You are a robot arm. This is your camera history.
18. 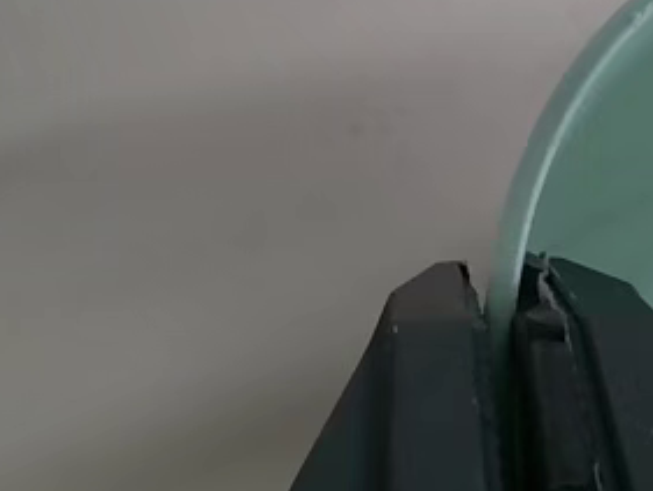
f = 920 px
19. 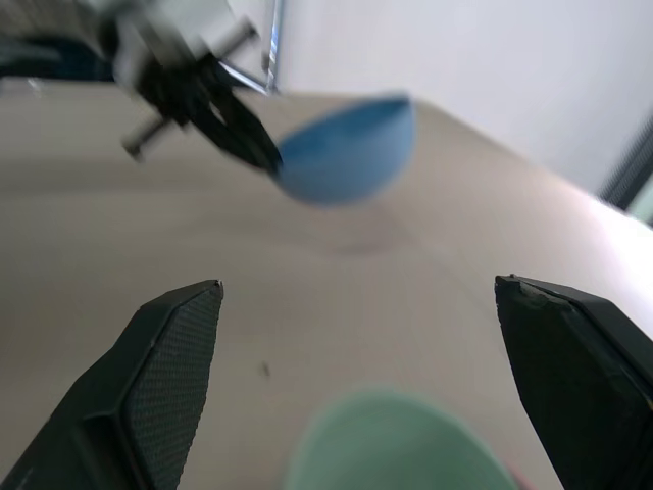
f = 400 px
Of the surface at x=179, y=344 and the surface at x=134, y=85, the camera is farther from the surface at x=134, y=85.
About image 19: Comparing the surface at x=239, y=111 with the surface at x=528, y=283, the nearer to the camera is the surface at x=528, y=283.
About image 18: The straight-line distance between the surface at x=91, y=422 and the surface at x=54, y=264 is 2.5 cm.
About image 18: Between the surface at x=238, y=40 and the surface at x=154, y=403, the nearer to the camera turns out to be the surface at x=154, y=403.
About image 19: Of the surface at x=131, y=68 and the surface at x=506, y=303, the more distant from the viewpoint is the surface at x=131, y=68.
